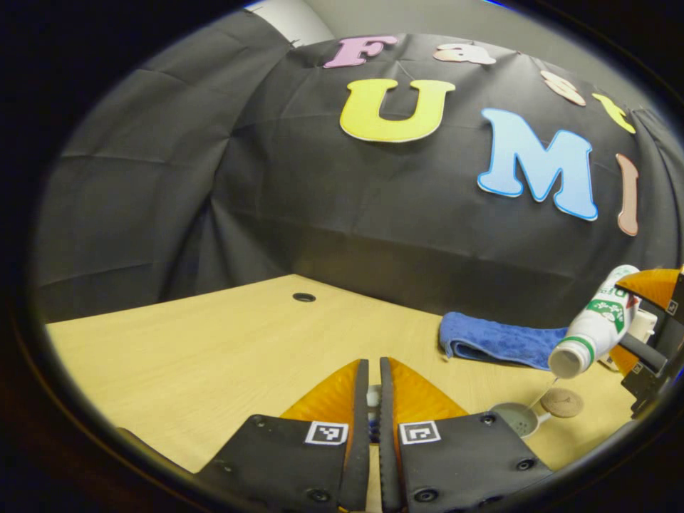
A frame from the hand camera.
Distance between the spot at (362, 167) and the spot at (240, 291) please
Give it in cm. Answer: In the real scene, the spot at (362, 167) and the spot at (240, 291) are separated by 53.5 cm, point to point.
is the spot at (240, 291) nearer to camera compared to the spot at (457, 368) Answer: No.
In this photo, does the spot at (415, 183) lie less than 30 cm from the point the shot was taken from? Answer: No.
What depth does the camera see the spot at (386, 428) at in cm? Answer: Measured from the camera, the spot at (386, 428) is 6.3 cm away.
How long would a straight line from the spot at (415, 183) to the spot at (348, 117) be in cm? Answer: A string stretched from the spot at (415, 183) to the spot at (348, 117) would measure 37.3 cm.
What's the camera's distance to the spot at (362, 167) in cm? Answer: The range from the camera to the spot at (362, 167) is 66.3 cm.
